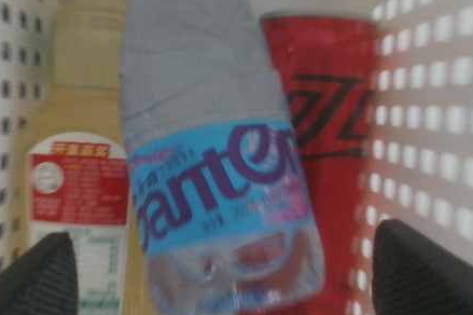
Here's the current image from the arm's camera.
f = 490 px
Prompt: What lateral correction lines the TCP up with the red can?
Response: 45 mm right

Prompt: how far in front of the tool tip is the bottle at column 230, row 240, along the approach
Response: approximately 31 mm

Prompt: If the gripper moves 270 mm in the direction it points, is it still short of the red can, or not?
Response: no

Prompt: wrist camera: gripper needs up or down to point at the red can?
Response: up

